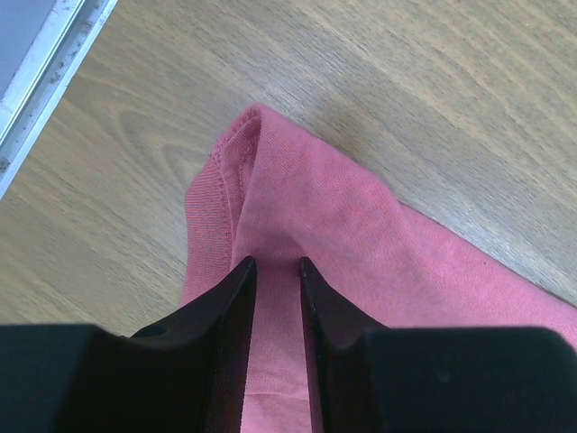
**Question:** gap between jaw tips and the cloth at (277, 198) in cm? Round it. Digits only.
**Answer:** 3

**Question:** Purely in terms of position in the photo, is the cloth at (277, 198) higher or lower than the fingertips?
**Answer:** higher

